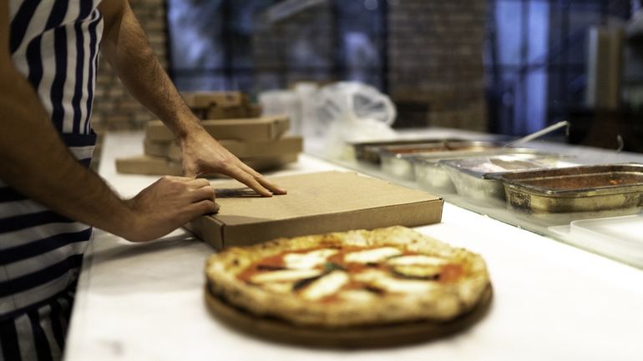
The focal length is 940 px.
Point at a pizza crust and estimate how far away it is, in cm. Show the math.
Position in the image: (351, 304)
Opposite edges: (208, 282), (488, 284)
Size in pixels = √((488 - 208)² + (284 - 282)²) = 280 px
Real size ≈ 28.9 cm
Depth = focal length × real size / size in pixels = 940 × 28.9 / 280 = 97.0 cm
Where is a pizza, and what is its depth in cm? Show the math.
Position in the image: (351, 278)
Opposite edges: (208, 278), (488, 278)
Size in pixels = 488 - 208 = 280 px
Real size ≈ 30.8 cm
Depth = focal length × real size / size in pixels = 940 × 30.8 / 280 = 103.4 cm
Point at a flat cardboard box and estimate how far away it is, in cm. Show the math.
Position in the image: (313, 209)
Opposite edges: (188, 224), (441, 199)
Size in pixels = √((441 - 188)² + (224 - 199)²) = 254 px
Real size ≈ 35.1 cm
Depth = focal length × real size / size in pixels = 940 × 35.1 / 254 = 129.9 cm
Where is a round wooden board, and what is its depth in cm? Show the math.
Position in the image: (348, 333)
Opposite edges: (210, 310), (481, 318)
Size in pixels = √((481 - 210)² + (318 - 310)²) = 271 px
Real size ≈ 27.1 cm
Depth = focal length × real size / size in pixels = 940 × 27.1 / 271 = 94.0 cm
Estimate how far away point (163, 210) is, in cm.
121.1
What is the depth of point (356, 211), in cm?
125.0
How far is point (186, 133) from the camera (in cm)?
149.7
